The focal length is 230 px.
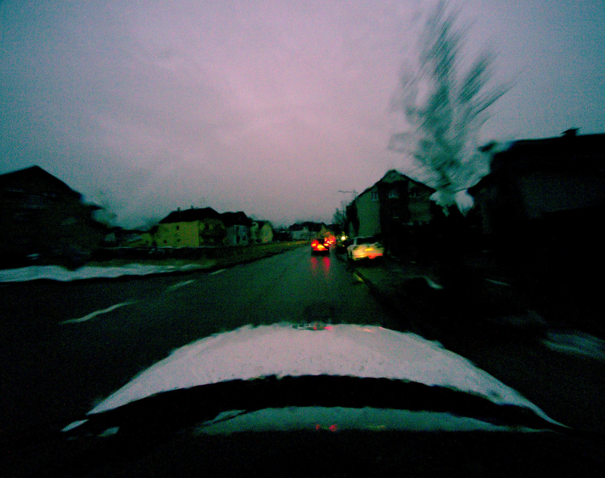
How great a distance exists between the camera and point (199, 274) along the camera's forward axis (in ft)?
32.2

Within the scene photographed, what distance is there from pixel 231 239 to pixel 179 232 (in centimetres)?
1415

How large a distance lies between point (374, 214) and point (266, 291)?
2850 centimetres

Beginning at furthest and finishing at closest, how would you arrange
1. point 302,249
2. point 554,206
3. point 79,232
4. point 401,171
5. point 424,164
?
point 79,232 > point 302,249 > point 554,206 > point 401,171 > point 424,164

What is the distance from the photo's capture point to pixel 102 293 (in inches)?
260

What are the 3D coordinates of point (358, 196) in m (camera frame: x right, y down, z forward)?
(7.68, -5.93, 33.33)

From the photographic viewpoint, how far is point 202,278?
30.1ft

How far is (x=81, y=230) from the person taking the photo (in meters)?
30.4

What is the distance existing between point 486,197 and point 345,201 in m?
14.7

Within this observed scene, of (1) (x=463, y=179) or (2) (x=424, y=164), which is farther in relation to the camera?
(1) (x=463, y=179)

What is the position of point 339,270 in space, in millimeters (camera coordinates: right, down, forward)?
(1612, 1560, 10983)

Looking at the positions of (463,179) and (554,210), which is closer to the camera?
(463,179)

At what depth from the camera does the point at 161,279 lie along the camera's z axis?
8.70 meters

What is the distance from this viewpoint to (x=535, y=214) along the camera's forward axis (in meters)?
12.1

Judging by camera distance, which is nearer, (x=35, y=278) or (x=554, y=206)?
(x=35, y=278)

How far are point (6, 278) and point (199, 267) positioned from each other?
6.86 metres

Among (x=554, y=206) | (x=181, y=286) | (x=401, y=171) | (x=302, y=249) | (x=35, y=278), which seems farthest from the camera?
(x=302, y=249)

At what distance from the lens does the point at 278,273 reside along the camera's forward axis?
1026cm

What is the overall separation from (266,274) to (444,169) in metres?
7.45

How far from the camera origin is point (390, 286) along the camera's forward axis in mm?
6981

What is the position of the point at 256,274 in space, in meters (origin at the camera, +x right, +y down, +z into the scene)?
(-2.13, 1.56, 9.71)

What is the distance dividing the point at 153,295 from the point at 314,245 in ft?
57.1

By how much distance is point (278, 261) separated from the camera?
1638 centimetres
